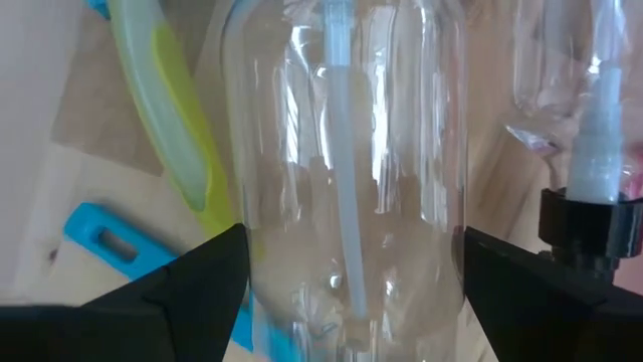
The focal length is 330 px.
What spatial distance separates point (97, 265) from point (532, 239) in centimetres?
21.2

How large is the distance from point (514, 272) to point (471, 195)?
91 millimetres

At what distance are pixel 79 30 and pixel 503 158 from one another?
7.80 inches

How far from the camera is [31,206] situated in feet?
0.47

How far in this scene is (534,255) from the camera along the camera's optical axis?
0.265 ft

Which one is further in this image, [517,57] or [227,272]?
[517,57]

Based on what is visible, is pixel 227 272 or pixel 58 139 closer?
pixel 227 272

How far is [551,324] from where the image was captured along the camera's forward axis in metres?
0.07

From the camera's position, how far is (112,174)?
0.468 feet

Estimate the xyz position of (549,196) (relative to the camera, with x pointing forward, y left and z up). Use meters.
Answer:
(0.129, -0.091, -0.006)

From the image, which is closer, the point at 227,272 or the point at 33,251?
the point at 227,272

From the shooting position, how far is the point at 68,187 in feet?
0.47

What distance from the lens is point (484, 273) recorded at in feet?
0.29

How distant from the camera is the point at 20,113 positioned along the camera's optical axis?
136 millimetres

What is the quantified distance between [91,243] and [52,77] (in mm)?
72

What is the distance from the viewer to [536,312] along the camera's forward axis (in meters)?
0.07

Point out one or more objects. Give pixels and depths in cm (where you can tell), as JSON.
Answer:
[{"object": "clear bottle", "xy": [351, 151]}, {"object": "black cap", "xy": [593, 226], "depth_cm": 11.5}]

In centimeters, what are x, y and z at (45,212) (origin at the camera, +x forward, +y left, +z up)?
(14.3, 12.2, -1.4)
